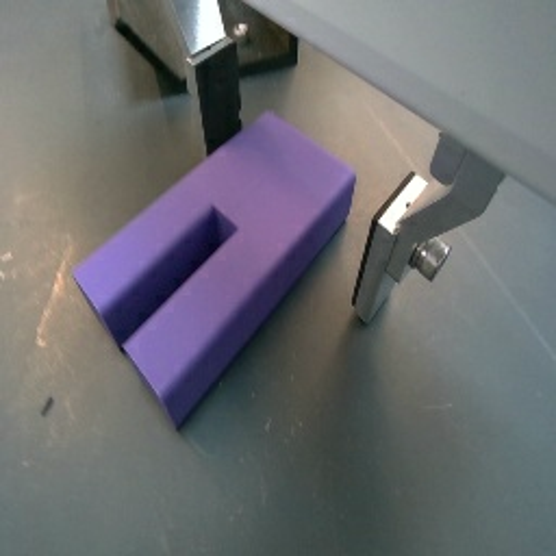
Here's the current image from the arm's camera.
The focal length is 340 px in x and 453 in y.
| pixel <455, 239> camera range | 150 millimeters |
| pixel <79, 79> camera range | 212 millimeters |
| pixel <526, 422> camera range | 112 millimeters |
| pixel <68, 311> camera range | 132 millimeters |
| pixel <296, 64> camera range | 221 millimeters |
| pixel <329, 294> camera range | 136 millimeters |
